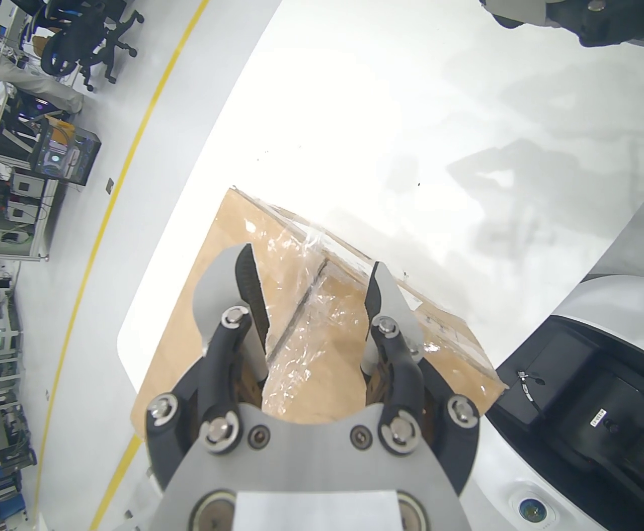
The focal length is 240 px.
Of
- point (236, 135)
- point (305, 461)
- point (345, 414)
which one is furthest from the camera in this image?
point (236, 135)

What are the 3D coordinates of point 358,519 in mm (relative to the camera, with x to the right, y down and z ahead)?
(9, 51, 45)

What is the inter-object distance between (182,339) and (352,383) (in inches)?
6.83

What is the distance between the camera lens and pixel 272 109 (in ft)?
1.309

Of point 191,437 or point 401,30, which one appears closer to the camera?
point 191,437

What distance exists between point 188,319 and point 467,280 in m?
0.300

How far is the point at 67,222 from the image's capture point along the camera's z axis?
2264 mm

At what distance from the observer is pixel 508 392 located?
0.524 meters

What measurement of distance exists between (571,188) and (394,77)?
0.816 feet

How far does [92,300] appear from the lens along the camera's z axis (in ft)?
6.353

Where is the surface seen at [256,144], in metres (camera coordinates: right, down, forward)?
(-0.098, -0.215, 0.413)

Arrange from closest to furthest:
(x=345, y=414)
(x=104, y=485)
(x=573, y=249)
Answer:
1. (x=345, y=414)
2. (x=573, y=249)
3. (x=104, y=485)

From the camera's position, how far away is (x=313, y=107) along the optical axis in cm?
36.5

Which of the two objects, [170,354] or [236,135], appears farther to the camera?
[236,135]

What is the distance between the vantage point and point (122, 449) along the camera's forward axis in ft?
5.493

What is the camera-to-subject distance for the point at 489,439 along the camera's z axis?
459 mm

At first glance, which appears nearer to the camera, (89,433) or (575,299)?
(575,299)

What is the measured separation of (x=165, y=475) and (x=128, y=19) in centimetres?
318.0

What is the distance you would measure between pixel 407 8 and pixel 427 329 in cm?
43.3

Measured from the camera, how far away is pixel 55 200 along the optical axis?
8.069 ft

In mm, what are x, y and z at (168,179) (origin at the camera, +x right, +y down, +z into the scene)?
(-928, -566, 1509)

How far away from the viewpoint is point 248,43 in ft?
4.097

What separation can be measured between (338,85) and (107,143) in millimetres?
2517
